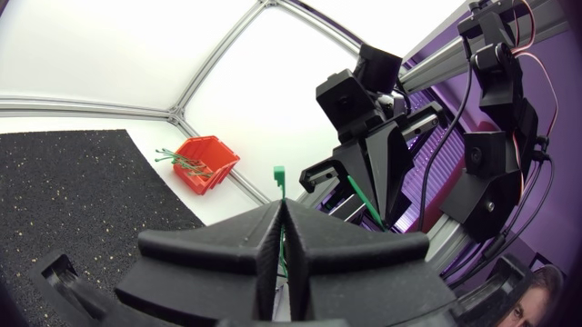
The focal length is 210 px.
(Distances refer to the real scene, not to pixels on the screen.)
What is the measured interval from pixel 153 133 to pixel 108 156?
0.296 m

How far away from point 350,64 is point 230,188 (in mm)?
712

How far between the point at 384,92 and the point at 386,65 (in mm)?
38

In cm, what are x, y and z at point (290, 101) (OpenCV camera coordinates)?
(3.3, -19.4, 83.4)

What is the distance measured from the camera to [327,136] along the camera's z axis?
2.696ft

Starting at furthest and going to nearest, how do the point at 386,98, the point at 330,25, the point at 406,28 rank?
1. the point at 330,25
2. the point at 406,28
3. the point at 386,98

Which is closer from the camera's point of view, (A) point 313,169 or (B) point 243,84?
(A) point 313,169

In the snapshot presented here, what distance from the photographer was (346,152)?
6.90 inches

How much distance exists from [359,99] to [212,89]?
836 millimetres

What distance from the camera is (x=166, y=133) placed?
76.7 centimetres

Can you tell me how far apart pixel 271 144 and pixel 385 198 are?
75.0 centimetres

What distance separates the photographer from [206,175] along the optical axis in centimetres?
68.6

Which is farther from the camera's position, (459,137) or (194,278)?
(459,137)

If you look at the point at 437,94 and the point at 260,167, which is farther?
the point at 437,94

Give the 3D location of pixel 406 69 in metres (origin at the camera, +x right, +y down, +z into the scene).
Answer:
(0.470, -0.300, 0.642)

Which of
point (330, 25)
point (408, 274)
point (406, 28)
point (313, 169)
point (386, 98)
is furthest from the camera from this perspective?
point (330, 25)

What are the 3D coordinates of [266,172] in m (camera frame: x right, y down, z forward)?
(-0.066, 0.101, 0.870)

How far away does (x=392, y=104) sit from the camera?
248mm

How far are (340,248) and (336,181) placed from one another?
0.785 meters

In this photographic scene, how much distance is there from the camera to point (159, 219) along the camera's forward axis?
1.289ft

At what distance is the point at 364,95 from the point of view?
0.181 metres

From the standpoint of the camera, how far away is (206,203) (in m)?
0.601

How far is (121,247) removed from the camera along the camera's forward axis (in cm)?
25.7
